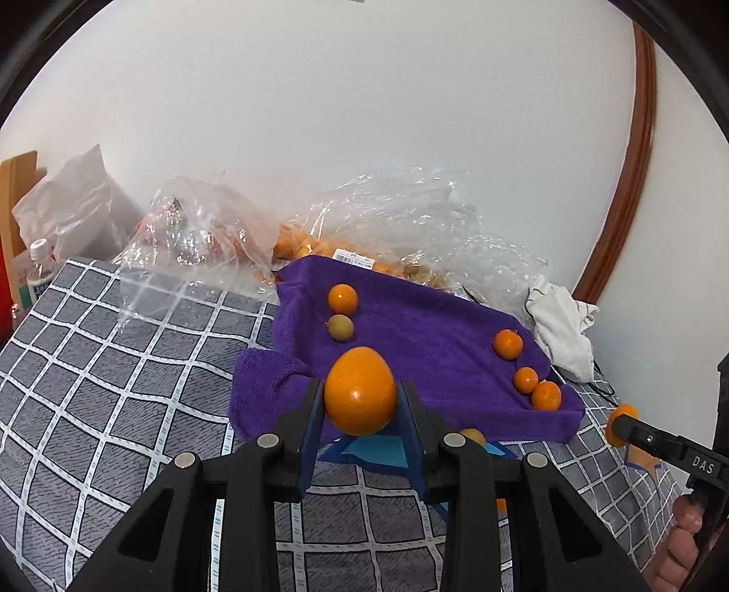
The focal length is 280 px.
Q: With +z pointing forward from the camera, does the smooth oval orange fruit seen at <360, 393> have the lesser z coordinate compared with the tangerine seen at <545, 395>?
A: yes
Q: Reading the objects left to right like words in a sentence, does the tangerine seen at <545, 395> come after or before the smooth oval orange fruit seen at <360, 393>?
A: after
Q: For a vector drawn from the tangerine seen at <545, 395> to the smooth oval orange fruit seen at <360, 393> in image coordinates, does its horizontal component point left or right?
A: left
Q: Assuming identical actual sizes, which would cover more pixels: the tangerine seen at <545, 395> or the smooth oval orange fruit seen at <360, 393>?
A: the smooth oval orange fruit
